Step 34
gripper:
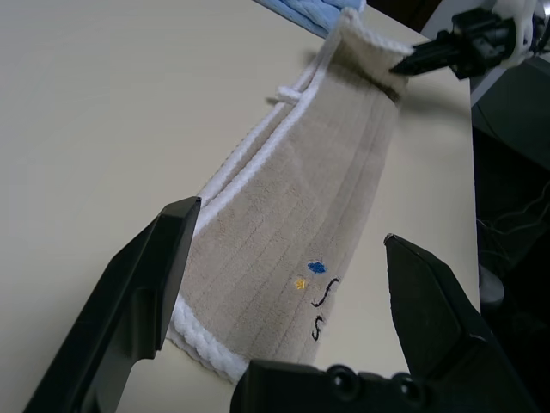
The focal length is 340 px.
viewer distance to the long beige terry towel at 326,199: 29 cm
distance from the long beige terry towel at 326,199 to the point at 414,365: 20 cm
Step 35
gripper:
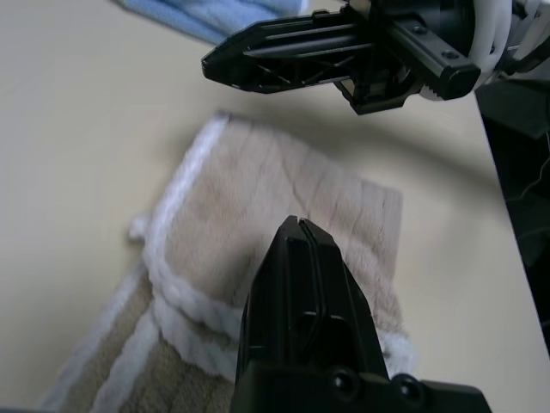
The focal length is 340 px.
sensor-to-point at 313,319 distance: 9 cm
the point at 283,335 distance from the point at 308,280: 2 cm
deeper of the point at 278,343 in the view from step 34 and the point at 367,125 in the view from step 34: the point at 367,125 in the view from step 34
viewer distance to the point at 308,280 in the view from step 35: 9 cm
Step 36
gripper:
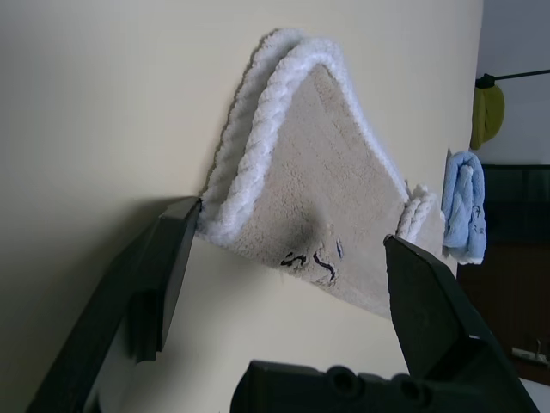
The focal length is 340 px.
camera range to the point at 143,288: 8 cm
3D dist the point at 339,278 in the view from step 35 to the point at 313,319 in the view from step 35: 2 cm
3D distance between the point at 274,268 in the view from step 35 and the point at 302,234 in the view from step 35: 2 cm
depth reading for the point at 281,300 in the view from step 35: 9 cm
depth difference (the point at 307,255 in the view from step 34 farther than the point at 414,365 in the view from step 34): 15 cm
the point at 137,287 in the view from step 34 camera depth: 8 cm
